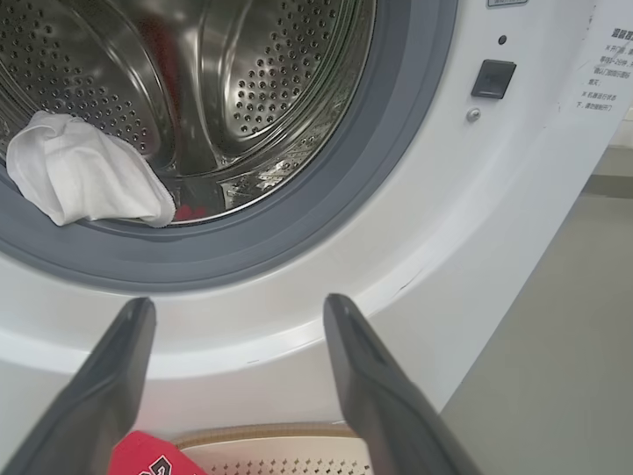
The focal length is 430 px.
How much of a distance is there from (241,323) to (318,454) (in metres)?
0.189

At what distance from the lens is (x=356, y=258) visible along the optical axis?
13.51 inches

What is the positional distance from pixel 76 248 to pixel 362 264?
22.0 centimetres

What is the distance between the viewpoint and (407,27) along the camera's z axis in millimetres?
258

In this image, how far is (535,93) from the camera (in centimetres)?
29.7

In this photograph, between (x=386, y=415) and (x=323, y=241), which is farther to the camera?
(x=323, y=241)

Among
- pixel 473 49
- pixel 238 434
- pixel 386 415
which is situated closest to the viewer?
pixel 386 415

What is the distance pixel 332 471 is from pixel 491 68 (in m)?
0.404

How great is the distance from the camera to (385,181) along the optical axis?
315mm

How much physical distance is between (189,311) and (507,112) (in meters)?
0.263

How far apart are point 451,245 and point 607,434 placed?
0.565 m

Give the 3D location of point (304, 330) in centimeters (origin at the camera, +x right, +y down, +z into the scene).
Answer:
(-1.0, 8.0, 36.2)

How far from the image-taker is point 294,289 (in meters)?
0.346

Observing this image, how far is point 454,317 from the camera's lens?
0.389 m

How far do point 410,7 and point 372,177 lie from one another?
3.99 inches

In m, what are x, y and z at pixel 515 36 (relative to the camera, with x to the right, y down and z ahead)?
(0.115, -0.117, 0.279)

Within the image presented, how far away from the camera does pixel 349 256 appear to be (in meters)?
0.341

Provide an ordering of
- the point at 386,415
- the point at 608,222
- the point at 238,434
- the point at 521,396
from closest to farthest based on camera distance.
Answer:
the point at 386,415
the point at 238,434
the point at 521,396
the point at 608,222

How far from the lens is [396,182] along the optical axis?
0.316 metres

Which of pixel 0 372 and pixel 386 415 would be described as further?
pixel 0 372

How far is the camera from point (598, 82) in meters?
0.291

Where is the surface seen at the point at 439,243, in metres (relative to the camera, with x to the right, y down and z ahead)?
(0.090, 0.006, 0.341)

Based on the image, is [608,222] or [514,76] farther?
[608,222]
